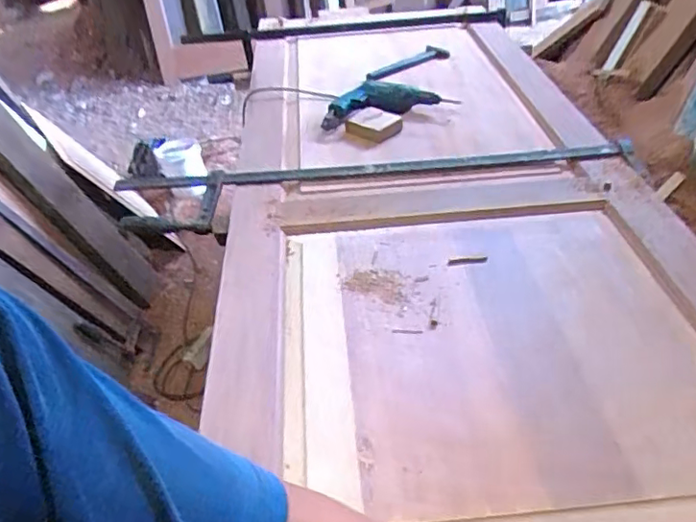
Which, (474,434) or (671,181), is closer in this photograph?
(474,434)

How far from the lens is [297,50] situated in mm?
1852

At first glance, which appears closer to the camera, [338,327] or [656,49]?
[338,327]

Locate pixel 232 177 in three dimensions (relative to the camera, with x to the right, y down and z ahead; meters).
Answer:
(-0.237, -0.171, 1.197)

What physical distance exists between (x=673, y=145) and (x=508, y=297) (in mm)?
860

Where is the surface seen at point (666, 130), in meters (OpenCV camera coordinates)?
(0.820, -0.335, 1.495)

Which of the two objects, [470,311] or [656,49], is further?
[656,49]

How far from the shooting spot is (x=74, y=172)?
6.330ft

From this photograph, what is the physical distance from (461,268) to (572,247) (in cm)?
20.0

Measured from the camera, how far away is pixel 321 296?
94.6 centimetres

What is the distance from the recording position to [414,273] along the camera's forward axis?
98.6cm

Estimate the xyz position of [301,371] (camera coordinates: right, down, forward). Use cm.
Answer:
(-6.8, 16.3, 85.7)

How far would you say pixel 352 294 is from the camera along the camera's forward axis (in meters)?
0.95

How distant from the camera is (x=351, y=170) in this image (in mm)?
1242

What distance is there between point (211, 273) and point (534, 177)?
1450mm

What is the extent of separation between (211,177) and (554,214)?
692 mm

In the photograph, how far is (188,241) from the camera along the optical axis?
2284 millimetres

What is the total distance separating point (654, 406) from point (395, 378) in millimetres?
329

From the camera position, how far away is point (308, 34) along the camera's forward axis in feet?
5.99

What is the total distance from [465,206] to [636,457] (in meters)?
0.64

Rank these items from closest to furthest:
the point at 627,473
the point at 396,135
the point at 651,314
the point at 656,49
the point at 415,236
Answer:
the point at 627,473 → the point at 651,314 → the point at 415,236 → the point at 396,135 → the point at 656,49

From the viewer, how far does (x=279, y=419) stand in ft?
2.71

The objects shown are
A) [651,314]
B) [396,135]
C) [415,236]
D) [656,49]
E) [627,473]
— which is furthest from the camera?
[656,49]
